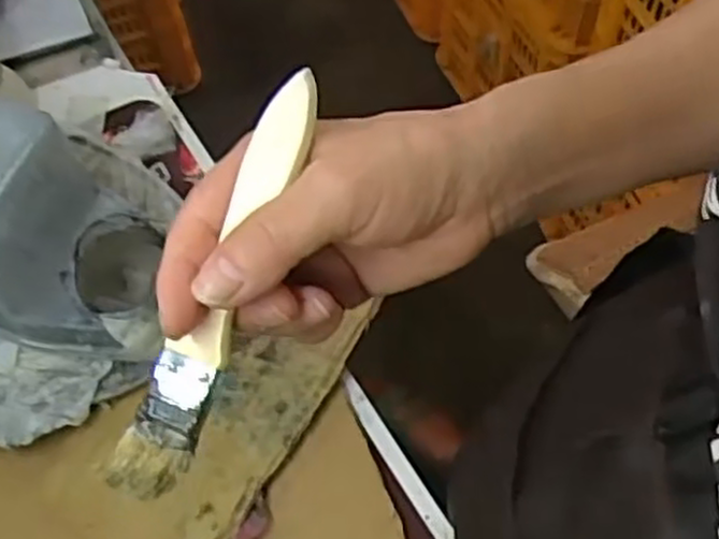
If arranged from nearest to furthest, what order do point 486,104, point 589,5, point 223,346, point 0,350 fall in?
point 223,346 → point 486,104 → point 0,350 → point 589,5

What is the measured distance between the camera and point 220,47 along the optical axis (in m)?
1.629

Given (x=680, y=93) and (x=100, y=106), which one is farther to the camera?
(x=100, y=106)

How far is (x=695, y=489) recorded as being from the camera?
282 mm

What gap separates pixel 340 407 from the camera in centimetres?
50.7

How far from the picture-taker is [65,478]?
0.491 metres

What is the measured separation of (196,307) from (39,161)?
0.248 meters

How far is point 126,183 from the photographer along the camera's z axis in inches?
22.68

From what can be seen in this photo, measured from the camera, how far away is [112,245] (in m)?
0.516

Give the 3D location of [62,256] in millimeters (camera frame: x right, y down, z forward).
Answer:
(-178, -8, 496)

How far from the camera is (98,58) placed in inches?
27.27

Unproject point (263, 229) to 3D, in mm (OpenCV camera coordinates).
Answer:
(-30, -13, 258)

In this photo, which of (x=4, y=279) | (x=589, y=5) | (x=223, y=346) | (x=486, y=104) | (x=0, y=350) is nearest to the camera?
(x=223, y=346)

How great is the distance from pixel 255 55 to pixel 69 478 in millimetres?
1276

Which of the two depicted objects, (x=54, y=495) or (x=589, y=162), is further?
(x=54, y=495)

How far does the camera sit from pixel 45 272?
19.06 inches

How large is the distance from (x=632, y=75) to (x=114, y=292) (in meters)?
0.332

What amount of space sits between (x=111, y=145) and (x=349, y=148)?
15.10 inches

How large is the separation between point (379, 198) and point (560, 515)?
159mm

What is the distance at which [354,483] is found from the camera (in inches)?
19.05

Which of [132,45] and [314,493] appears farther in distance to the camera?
[132,45]

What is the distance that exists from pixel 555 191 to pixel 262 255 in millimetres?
121

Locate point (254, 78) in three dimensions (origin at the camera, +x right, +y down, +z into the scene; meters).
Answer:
(-0.211, -0.381, 1.663)
